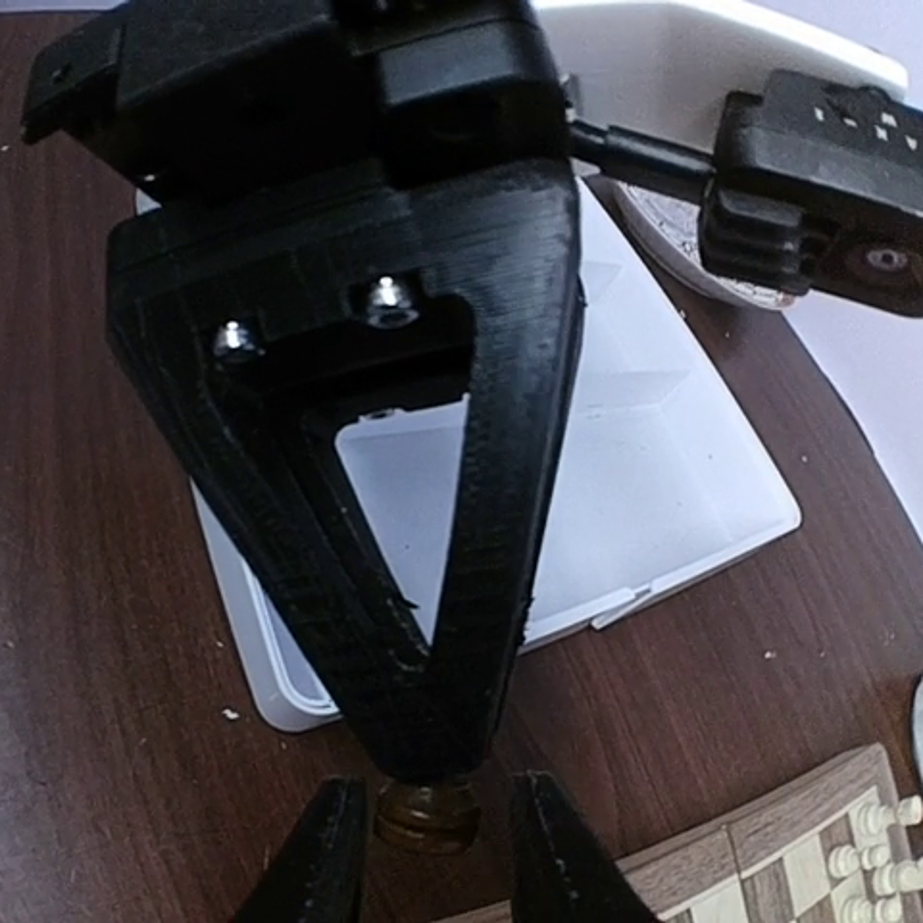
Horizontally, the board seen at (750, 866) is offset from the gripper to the right.
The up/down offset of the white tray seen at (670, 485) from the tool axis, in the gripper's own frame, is 2.3 in down.
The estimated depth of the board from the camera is 8.0 in.
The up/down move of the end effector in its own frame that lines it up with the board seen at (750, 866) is 5.7 in down.
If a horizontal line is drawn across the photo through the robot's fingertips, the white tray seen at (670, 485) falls above it.
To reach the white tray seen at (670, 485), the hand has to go right.
